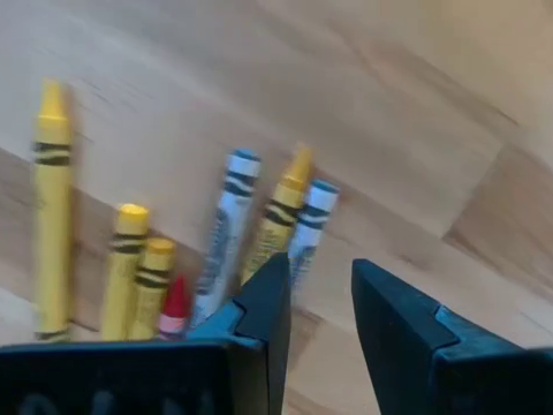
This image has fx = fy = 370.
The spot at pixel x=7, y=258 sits 126 mm from the camera.
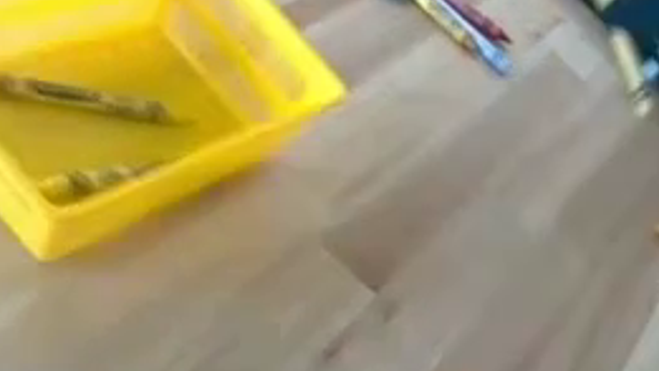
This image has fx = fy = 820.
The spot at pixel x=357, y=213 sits 426 mm from the camera.
